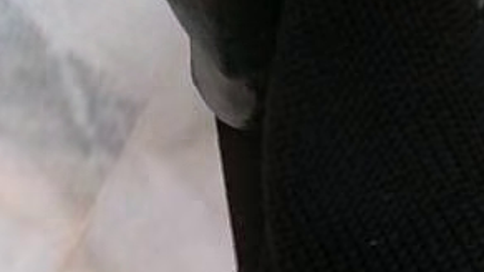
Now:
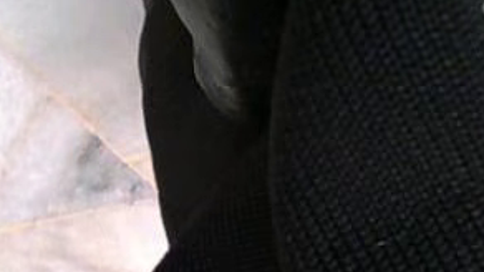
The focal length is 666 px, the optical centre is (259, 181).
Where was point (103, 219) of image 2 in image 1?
out of view
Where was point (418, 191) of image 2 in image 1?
on the gripper
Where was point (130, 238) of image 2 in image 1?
out of view
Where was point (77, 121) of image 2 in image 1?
out of view
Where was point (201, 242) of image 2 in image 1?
on the gripper
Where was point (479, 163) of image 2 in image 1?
on the gripper
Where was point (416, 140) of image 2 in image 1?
on the gripper
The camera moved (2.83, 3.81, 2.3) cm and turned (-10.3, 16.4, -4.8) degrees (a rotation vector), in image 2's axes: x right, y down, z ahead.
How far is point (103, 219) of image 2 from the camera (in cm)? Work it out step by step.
Match in image 1: out of view, so can't triangulate
Estimated depth: about 84.3 cm
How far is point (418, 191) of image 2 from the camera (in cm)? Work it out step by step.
Match in image 1: it moves with the camera, so can't triangulate
Estimated depth: about 5.6 cm
